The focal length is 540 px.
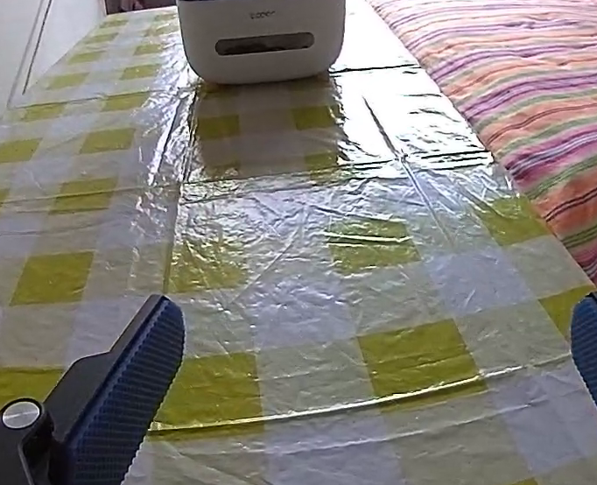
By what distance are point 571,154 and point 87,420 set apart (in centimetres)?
48.2

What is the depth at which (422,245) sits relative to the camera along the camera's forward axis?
14.25 inches

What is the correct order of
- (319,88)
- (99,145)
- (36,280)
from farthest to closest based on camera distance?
(319,88) → (99,145) → (36,280)

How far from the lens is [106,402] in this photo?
0.300 ft

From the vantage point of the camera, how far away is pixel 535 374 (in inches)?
10.28

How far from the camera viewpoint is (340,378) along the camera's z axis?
0.277 meters

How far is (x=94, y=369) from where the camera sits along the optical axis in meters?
0.098

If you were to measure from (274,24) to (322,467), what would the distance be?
47.9 cm

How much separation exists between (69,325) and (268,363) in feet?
0.432

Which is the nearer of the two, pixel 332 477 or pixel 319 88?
pixel 332 477

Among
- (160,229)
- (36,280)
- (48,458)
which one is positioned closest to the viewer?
(48,458)

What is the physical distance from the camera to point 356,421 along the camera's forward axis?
0.254 m

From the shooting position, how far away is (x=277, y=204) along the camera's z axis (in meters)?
0.418

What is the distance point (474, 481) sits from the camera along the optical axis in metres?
0.218

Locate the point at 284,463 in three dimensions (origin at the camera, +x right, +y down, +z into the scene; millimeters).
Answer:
(-9, 103, 238)

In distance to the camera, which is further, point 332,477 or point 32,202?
point 32,202

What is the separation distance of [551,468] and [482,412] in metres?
0.046

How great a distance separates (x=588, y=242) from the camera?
409mm

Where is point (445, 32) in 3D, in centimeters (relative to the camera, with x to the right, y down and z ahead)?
(23.0, -33.0, 78.4)

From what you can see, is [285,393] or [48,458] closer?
[48,458]

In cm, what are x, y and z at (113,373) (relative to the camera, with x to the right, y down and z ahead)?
(-3.6, 2.6, 9.8)

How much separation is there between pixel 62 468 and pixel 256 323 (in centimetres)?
23.8

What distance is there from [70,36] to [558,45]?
1255mm
